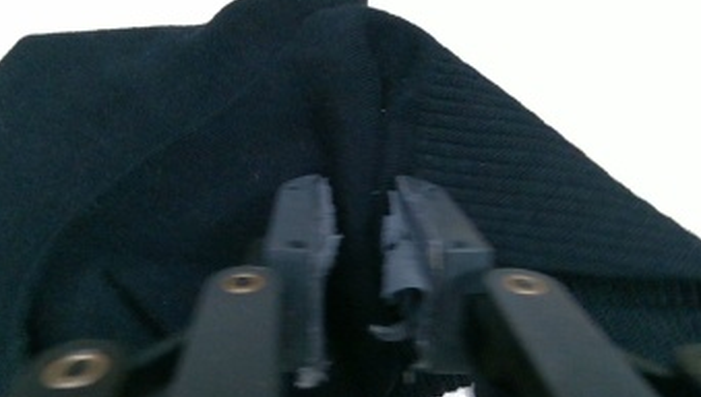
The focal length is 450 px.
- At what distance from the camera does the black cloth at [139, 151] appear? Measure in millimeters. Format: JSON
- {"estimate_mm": 110}
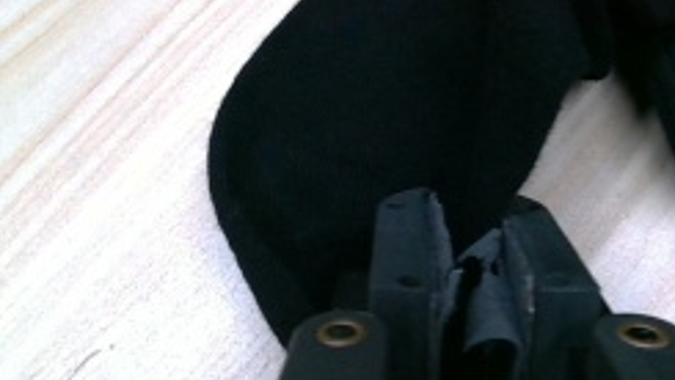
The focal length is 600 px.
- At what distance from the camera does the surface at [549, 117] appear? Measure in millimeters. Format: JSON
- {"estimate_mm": 97}
